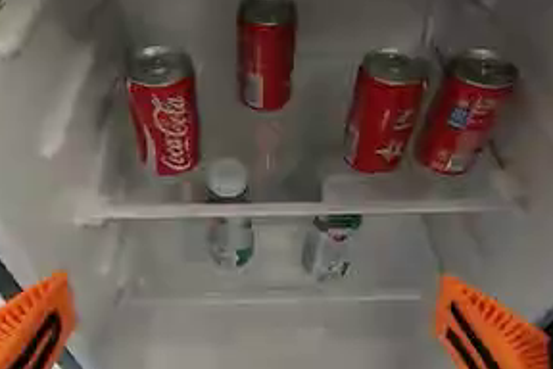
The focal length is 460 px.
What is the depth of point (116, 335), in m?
0.518
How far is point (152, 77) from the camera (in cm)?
35.7
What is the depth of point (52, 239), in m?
0.344
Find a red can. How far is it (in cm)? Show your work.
Location: (386, 93)
Endpoints: (368, 171), (398, 52)
Span in the image = sqrt((398 - 368)^2 + (171 - 52)^2) = 123 px
Real span ≈ 10.5 cm
Distance from the camera = focal length * real span / span in the image = 460 * 10.5 / 123 = 39.3 cm
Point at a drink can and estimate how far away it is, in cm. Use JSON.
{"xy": [327, 241], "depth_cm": 49.2}
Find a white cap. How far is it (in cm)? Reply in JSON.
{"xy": [225, 177], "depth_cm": 47.2}
